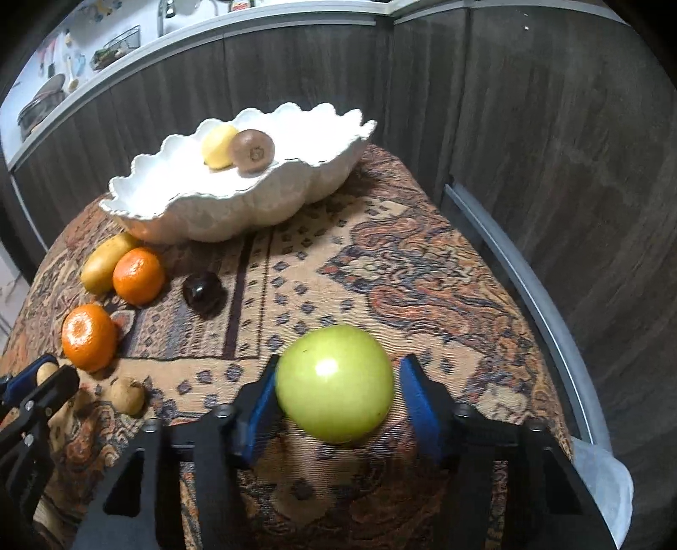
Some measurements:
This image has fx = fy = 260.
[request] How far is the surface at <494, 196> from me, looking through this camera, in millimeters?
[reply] 288 millimeters
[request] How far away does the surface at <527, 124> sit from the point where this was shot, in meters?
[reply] 0.187 meters
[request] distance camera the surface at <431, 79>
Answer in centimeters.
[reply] 34.1 centimeters
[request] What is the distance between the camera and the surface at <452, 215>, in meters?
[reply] 0.412 meters
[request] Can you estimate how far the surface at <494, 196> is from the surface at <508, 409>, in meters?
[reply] 0.286 meters
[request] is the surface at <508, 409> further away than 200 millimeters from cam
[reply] no
